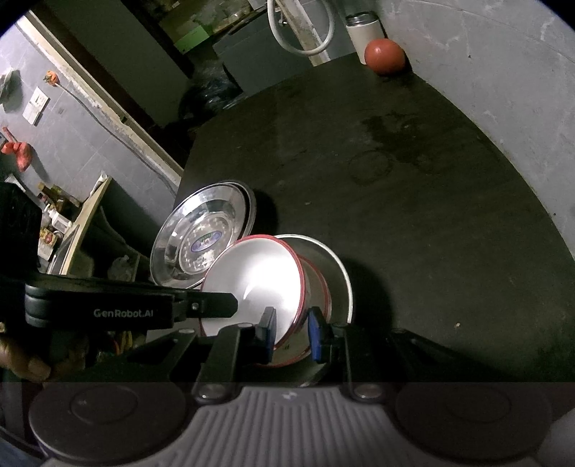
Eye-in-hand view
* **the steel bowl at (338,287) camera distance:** 16.1 cm
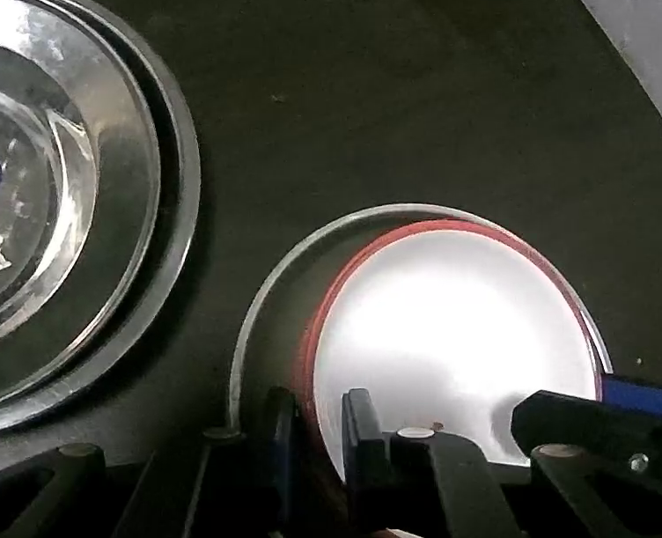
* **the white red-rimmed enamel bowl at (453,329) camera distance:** 18.7 cm
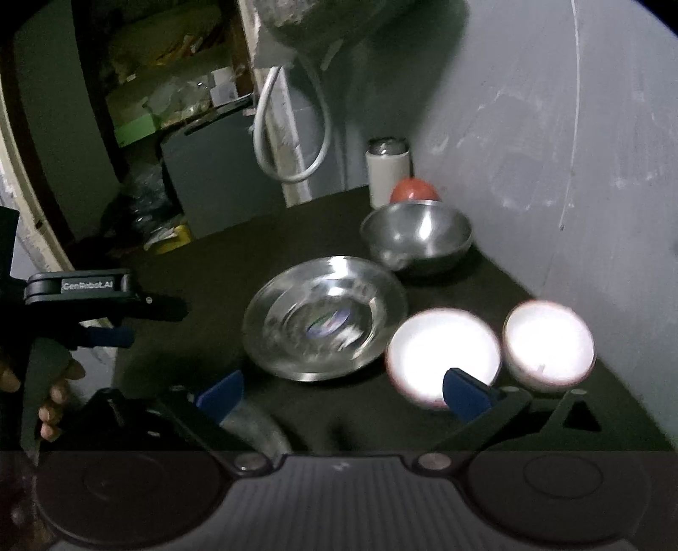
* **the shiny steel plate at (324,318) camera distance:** 32.4 cm
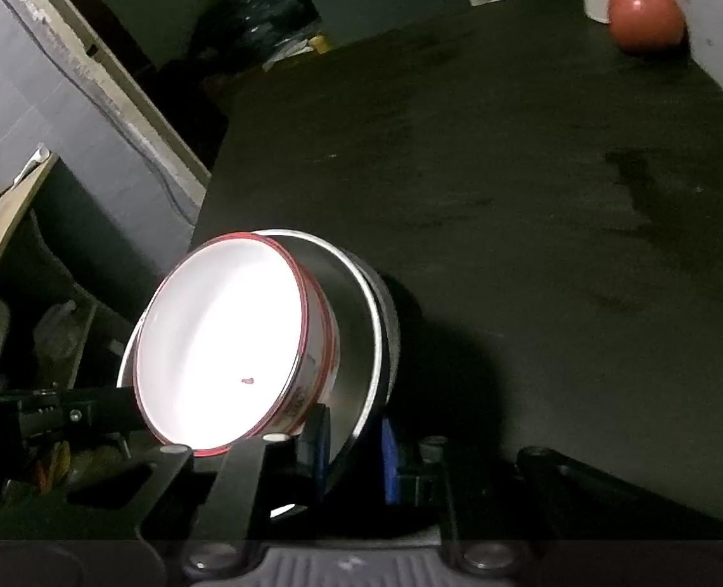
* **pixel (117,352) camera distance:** 126.4 cm
